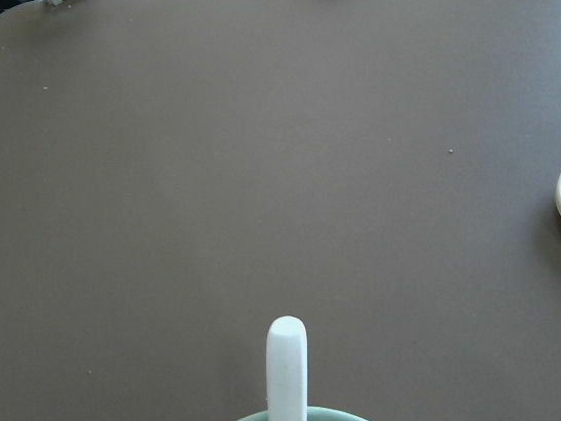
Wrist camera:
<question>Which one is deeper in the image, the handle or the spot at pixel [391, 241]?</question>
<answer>The spot at pixel [391, 241]</answer>
